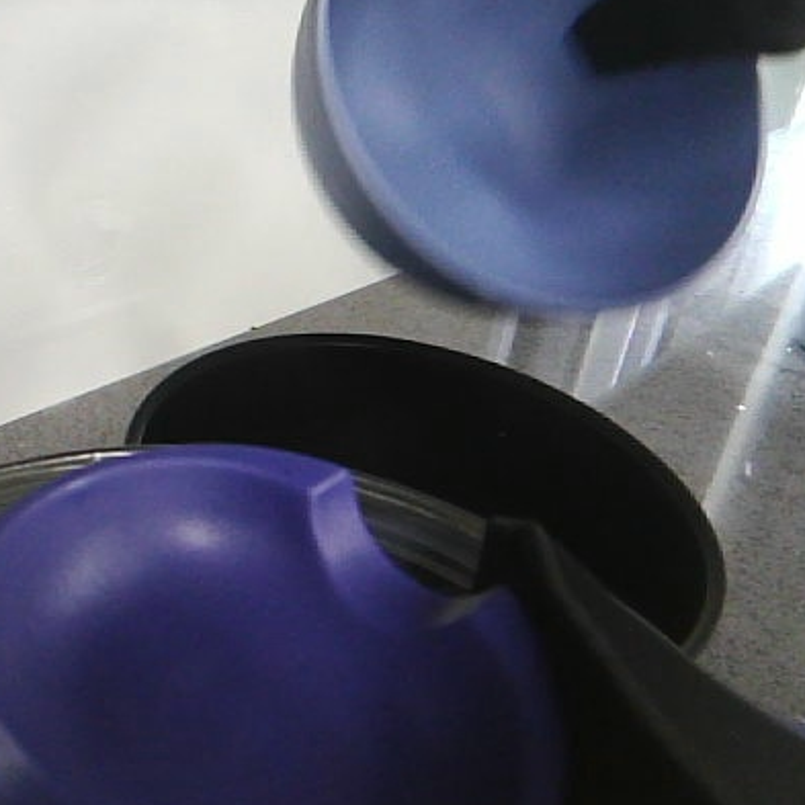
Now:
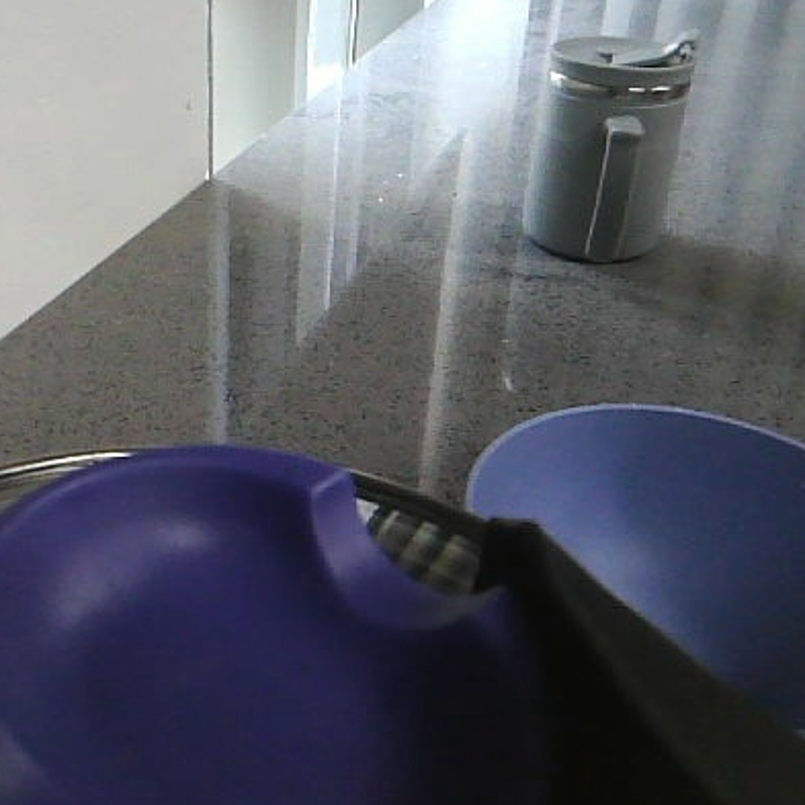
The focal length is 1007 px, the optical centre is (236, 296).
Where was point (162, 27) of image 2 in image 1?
hidden
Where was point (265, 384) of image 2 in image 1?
hidden
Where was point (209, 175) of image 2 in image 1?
hidden
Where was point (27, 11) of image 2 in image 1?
hidden
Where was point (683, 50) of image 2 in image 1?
out of view
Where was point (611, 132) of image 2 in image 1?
out of view
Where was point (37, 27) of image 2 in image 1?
hidden
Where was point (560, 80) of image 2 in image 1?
out of view
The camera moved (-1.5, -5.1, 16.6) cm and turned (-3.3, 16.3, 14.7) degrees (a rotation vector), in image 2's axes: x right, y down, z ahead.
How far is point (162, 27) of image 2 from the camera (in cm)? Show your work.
Match in image 1: hidden, so can't triangulate
Depth ≈ 64.0 cm
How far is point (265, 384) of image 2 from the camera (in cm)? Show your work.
Match in image 1: hidden, so can't triangulate
Depth ≈ 51.2 cm
